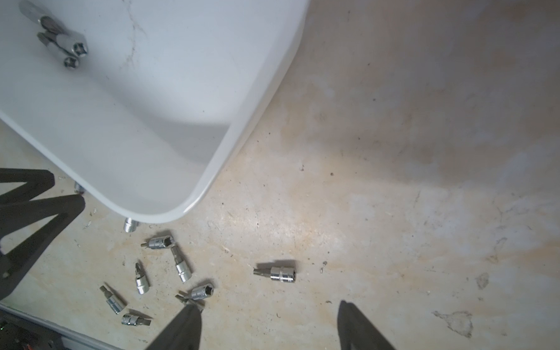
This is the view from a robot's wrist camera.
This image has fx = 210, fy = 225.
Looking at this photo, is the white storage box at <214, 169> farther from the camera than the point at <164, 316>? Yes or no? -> No
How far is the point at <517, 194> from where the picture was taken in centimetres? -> 12.8 cm
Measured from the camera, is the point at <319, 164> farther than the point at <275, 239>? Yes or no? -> No
